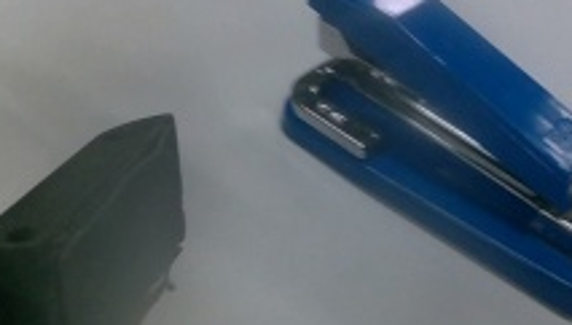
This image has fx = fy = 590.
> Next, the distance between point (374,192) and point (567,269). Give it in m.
Around 0.067 m, point to point.
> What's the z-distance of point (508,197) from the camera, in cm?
Close to 17.1 cm.
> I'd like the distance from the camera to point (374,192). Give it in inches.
Looks like 7.8 in.
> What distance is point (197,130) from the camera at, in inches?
Looks like 9.2 in.
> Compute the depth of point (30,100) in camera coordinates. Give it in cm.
Roughly 26.0 cm.
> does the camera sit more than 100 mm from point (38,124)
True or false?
True
